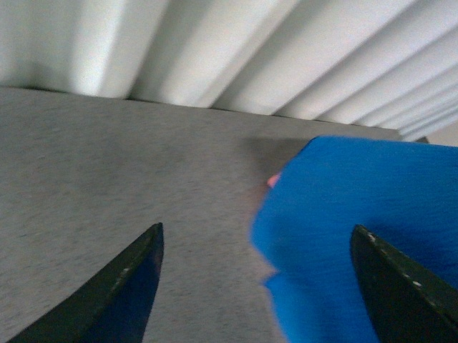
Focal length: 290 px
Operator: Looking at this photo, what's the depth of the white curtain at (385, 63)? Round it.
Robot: 53 cm
